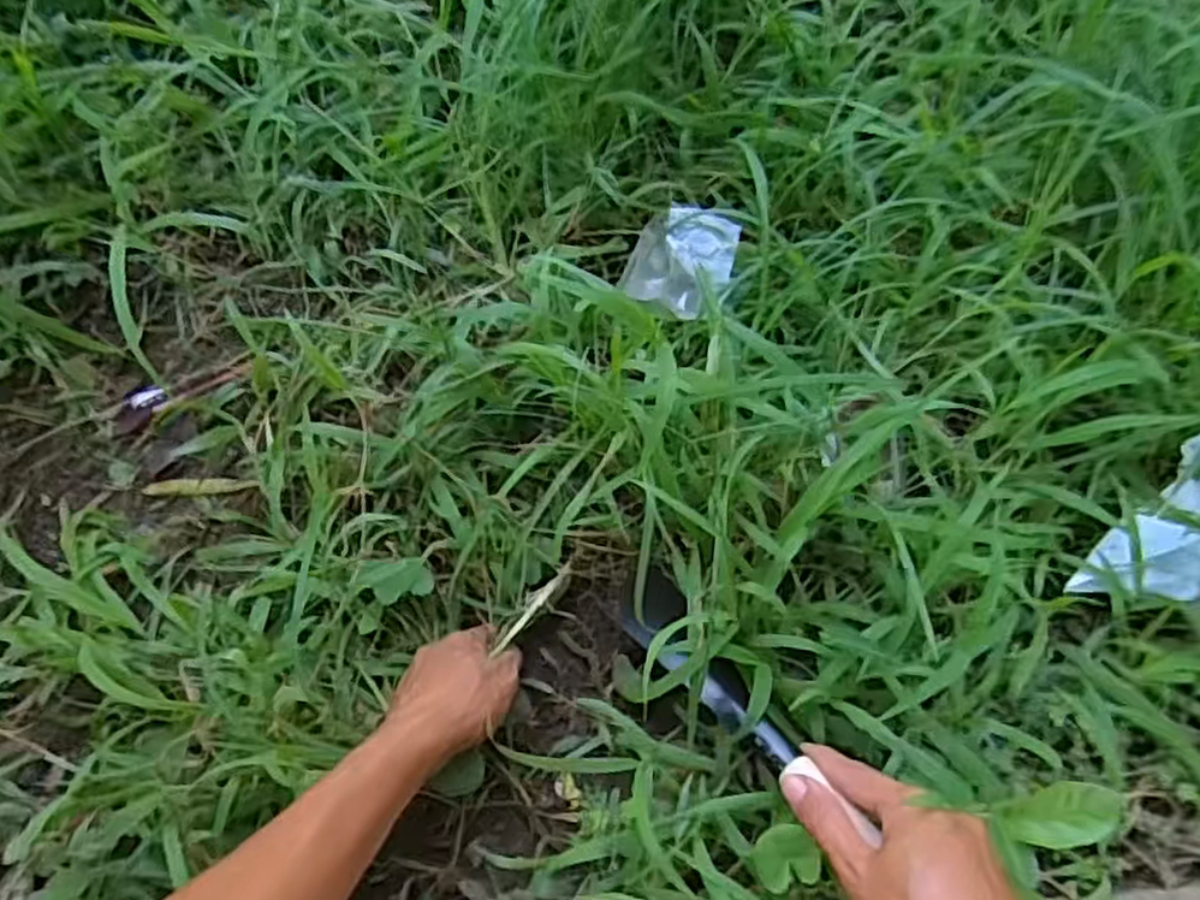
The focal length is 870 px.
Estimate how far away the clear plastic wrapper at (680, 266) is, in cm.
60.8
